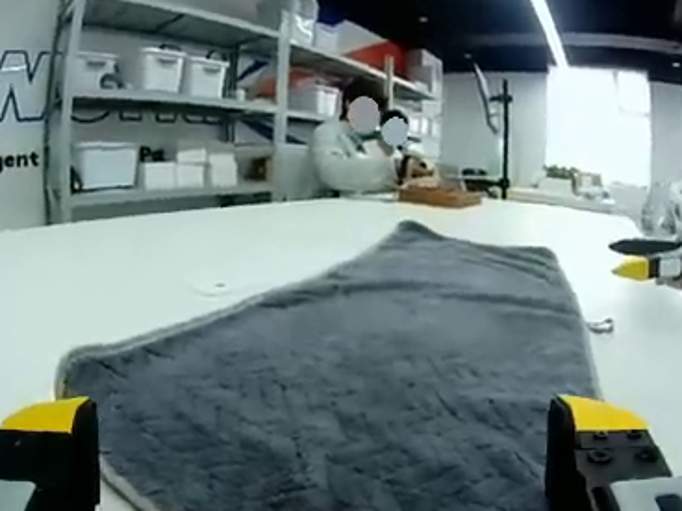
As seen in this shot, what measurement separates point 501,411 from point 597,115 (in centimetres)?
689.5

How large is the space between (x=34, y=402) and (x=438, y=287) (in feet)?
1.408

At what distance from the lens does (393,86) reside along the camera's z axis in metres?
4.120

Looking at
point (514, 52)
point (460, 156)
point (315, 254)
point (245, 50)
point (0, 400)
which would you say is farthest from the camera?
point (460, 156)

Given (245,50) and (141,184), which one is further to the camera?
(245,50)

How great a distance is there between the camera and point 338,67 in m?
3.404

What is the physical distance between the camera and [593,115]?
5.235 m

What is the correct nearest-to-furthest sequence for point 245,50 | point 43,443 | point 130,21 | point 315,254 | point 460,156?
point 43,443 < point 315,254 < point 130,21 < point 245,50 < point 460,156

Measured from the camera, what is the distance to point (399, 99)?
15.958ft

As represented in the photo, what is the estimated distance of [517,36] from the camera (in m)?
4.423

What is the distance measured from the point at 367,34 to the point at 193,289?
194.29 inches

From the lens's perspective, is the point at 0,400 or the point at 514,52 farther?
the point at 514,52

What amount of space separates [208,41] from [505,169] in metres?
2.355

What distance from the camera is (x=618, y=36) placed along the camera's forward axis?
391.2cm

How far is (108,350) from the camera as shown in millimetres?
222

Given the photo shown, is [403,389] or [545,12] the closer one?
[403,389]

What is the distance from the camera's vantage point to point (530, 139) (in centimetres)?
591.8

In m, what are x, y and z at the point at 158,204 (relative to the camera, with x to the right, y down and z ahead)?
(-1.320, -0.359, 2.619)

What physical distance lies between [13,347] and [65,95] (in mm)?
1808

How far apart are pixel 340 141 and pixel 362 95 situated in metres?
0.309

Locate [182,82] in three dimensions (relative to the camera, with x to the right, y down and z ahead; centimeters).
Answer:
(-93.0, -101.8, 202.6)

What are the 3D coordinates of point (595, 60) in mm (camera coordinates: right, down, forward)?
(4131, -3001, 4716)

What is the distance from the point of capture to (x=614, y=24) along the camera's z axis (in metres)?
3.594
